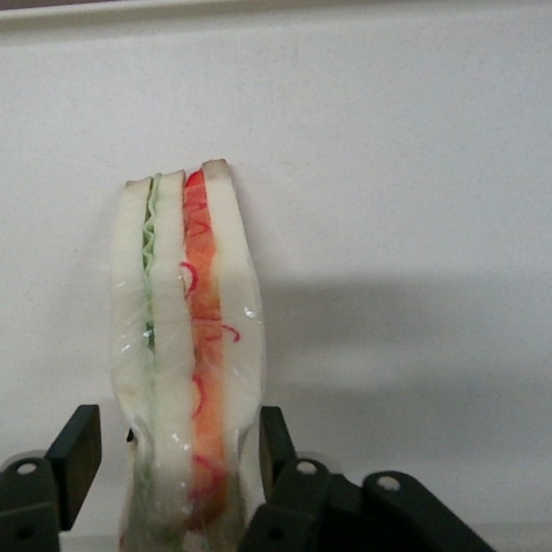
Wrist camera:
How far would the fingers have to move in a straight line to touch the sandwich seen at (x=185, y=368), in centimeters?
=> Approximately 4.1 centimeters
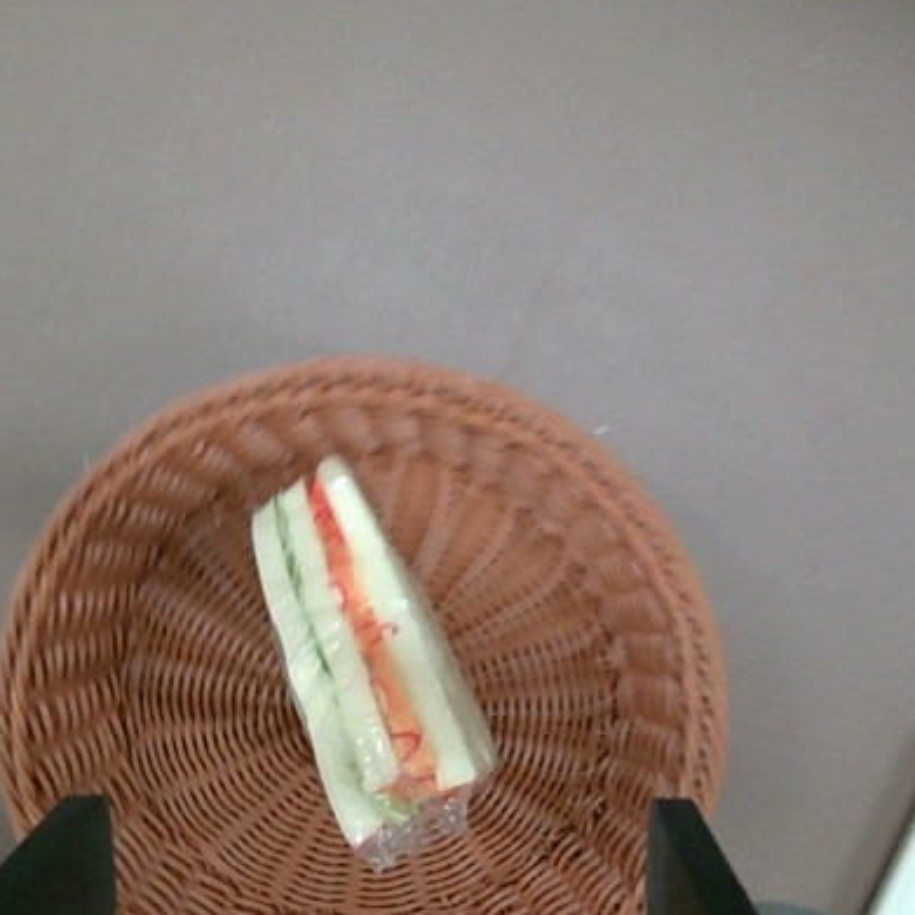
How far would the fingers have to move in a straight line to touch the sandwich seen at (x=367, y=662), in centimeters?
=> Approximately 14.7 centimeters
